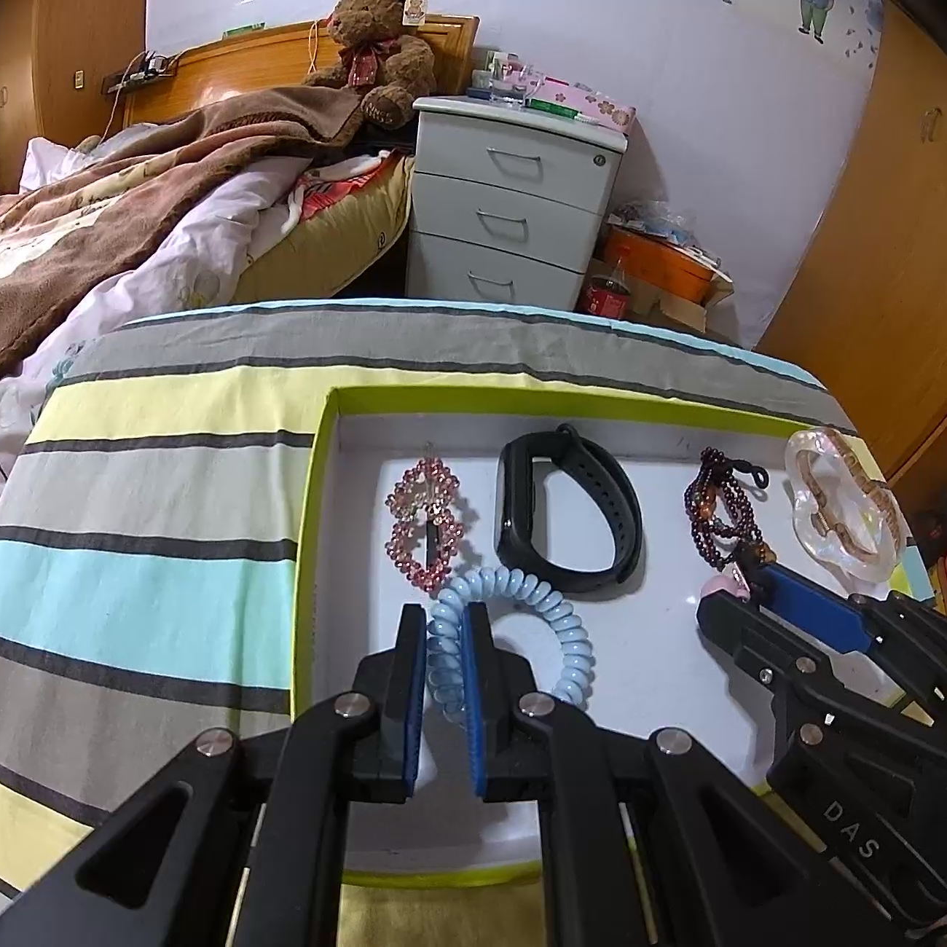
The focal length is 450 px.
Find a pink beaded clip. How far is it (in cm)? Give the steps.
Pixel: (430, 488)
Edges: (393, 525), (462, 526)
Span in pixels = sqrt((462 - 393)^2 + (526 - 525)^2) = 69 px
Physical span ≈ 2.4 cm
Distance = focal length * physical span / span in pixels = 450 * 2.4 / 69 = 15.7 cm
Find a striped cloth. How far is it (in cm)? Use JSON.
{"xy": [126, 616], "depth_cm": 12.5}
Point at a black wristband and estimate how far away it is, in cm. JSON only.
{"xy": [587, 462], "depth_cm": 16.6}
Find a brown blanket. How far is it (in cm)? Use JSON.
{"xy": [166, 169], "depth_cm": 56.0}
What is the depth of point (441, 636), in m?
0.13
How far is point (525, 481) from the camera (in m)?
0.15
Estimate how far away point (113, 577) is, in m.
0.13
